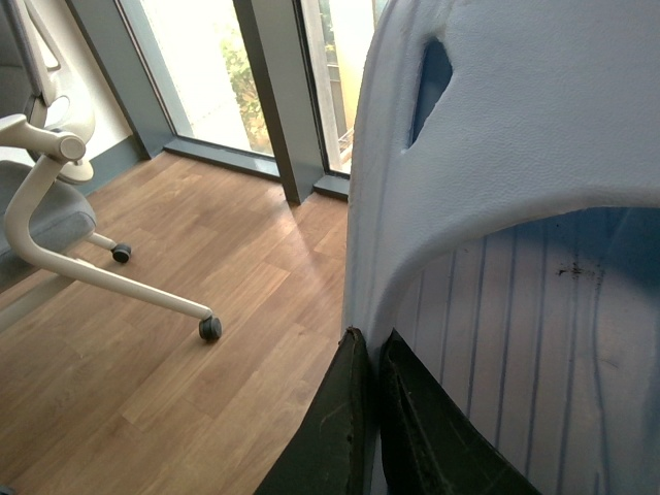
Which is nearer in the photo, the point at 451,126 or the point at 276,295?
the point at 451,126

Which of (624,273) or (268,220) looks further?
(268,220)

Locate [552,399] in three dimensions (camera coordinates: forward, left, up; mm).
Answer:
(143, -78, -52)

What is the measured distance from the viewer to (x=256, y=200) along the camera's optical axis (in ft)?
4.61

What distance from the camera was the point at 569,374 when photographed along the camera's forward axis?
0.14 meters

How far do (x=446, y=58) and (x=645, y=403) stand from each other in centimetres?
13.5

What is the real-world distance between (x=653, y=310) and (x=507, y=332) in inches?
1.90

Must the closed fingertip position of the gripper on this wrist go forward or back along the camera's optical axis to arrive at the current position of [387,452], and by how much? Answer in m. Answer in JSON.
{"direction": "back", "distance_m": 0.022}

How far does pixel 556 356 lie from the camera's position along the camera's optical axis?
145mm

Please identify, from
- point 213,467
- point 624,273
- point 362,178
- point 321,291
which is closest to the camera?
point 362,178

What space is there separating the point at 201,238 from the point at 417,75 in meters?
1.28

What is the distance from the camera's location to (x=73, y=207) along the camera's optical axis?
763 millimetres

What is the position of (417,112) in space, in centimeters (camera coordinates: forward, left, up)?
(8.7, -1.9, 3.0)

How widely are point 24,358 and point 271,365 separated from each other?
0.67m

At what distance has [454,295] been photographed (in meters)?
0.15

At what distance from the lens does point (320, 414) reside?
7.0 cm

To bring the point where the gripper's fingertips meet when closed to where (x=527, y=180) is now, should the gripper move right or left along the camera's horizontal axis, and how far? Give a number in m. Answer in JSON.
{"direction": "right", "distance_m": 0.022}

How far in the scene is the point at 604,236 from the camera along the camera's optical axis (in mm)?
145

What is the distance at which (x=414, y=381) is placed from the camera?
0.257ft

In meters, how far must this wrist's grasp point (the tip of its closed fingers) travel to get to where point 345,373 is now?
0.02

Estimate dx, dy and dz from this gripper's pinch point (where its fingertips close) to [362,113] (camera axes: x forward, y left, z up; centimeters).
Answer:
(0.1, 0.1, 5.6)

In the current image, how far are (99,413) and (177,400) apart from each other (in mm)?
182

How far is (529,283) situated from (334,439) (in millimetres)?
112

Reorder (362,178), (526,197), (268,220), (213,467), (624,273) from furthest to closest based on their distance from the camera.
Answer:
1. (268,220)
2. (213,467)
3. (624,273)
4. (362,178)
5. (526,197)

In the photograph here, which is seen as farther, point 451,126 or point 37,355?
point 37,355

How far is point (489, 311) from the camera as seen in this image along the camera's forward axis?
0.483ft

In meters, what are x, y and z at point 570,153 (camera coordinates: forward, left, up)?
(0.062, -0.037, 0.015)
